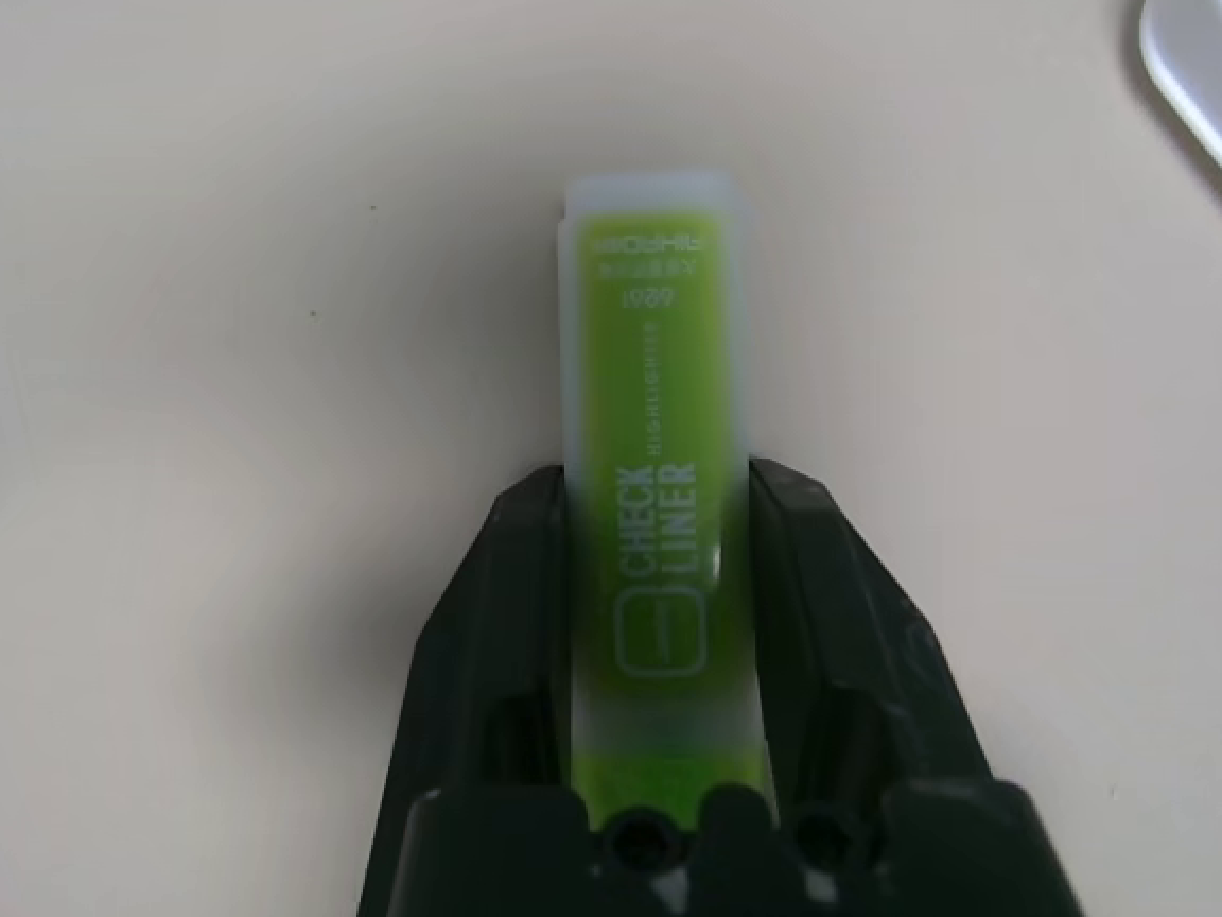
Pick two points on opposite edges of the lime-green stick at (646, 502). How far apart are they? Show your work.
Actual size ≈ 2.2 cm
Opposite edges: (572, 507), (746, 496)
Size in the image = √((746 − 572)² + (507 − 496)²) = 174 px
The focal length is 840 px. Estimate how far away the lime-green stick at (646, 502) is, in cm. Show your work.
Distance = focal length × actual size / size in the image = 840 × 2.2 / 174 = 10.6 cm
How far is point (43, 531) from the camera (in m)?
0.124
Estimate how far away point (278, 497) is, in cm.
12.4
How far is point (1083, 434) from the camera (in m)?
0.126
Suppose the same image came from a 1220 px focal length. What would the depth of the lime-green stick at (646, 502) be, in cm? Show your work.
Distance = focal length × actual size / size in the image = 1220 × 2.2 / 174 = 15.4 cm
